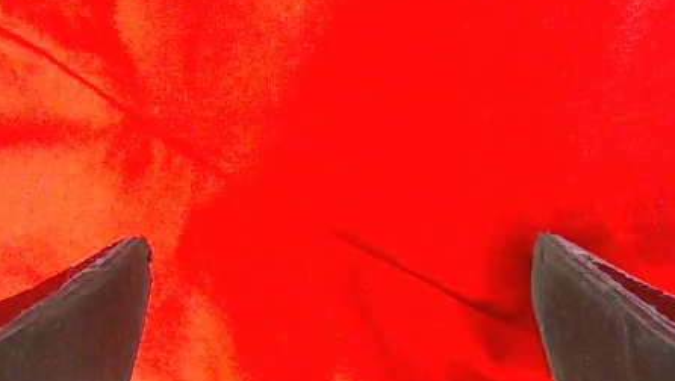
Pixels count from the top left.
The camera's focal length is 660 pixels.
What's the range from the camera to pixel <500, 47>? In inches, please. 5.5
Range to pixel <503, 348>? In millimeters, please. 156
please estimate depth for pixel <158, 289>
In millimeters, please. 171
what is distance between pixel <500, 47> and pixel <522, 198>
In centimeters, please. 3.4
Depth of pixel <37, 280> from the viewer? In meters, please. 0.180
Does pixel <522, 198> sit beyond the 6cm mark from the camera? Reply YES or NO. YES
